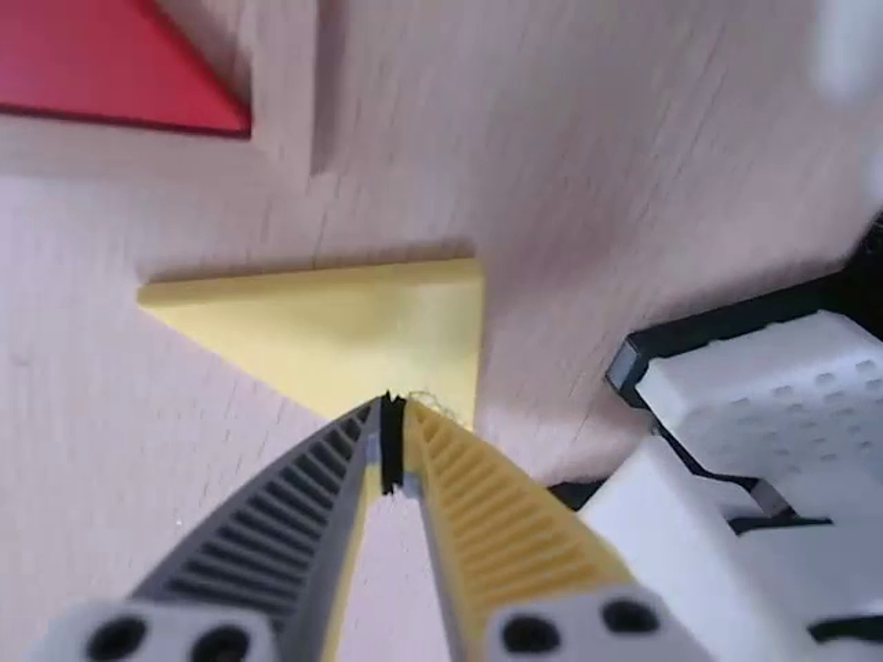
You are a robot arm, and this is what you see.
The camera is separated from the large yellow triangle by 140 mm.
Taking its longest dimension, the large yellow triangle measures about 63 mm.
